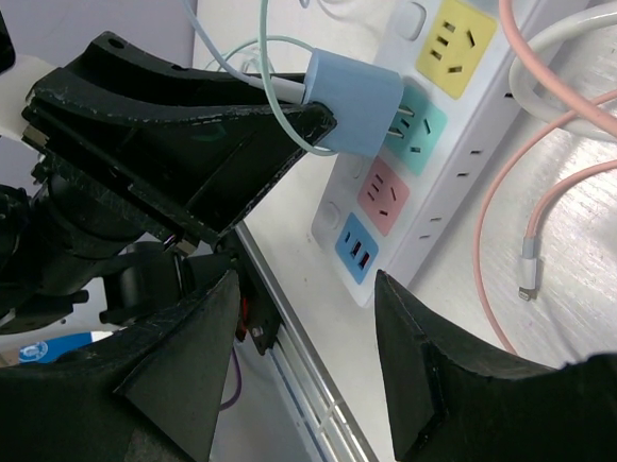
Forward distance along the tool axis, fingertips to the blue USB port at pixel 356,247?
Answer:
Around 7.5 centimeters to go.
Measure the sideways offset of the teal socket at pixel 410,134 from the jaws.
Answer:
4.9 centimeters to the right, more or less.
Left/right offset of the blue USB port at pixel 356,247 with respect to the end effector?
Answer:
It comes to 2.7 centimeters to the right.
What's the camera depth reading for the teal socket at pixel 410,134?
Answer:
About 20.9 centimeters from the camera.
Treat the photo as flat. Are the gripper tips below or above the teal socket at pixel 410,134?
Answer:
In the photo, the gripper tips are below the teal socket at pixel 410,134.
